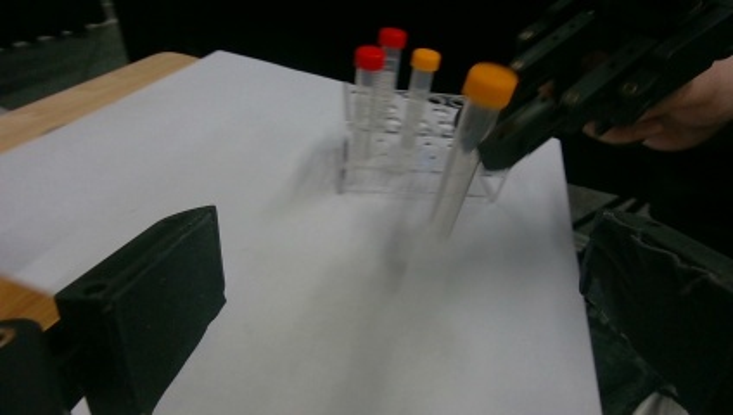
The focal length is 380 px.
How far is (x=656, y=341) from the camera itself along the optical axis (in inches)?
2.71

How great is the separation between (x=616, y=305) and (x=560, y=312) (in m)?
0.226

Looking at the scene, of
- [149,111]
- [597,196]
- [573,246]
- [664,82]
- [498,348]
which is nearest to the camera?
[664,82]

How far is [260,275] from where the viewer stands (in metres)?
0.267

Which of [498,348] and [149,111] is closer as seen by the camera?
[498,348]

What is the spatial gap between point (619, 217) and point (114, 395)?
0.325 feet

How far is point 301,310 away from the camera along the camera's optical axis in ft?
0.821

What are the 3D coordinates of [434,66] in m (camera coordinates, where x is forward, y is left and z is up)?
(0.305, -0.056, 0.115)

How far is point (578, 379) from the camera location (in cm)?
23.7

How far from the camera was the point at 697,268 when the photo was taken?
0.061 m

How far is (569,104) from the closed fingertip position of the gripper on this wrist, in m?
0.115

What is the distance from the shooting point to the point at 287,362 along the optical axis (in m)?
0.222

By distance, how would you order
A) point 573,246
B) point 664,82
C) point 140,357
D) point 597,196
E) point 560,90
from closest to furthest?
point 140,357 → point 664,82 → point 560,90 → point 573,246 → point 597,196

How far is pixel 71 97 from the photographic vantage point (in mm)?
448

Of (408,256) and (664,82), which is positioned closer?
(664,82)

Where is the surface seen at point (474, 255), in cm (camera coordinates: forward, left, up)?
(31.0, -8.9, -3.9)

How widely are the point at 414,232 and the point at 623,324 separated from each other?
0.804 ft

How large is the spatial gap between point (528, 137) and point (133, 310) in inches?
6.83

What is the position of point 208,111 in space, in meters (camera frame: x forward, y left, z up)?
(0.427, 0.180, 0.110)

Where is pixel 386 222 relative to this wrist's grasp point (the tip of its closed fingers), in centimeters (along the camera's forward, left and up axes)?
(21.3, -0.8, -0.5)

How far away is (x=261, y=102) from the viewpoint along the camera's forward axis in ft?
1.507

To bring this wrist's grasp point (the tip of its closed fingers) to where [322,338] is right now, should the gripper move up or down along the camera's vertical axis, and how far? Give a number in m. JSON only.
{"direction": "down", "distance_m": 0.075}

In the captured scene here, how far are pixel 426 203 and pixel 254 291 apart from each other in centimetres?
17.4

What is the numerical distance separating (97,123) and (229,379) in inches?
12.55

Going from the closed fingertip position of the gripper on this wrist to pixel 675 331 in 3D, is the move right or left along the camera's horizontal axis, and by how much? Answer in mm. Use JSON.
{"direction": "right", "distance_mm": 44}

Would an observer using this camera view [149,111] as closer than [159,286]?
No

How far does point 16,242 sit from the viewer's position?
0.856 feet
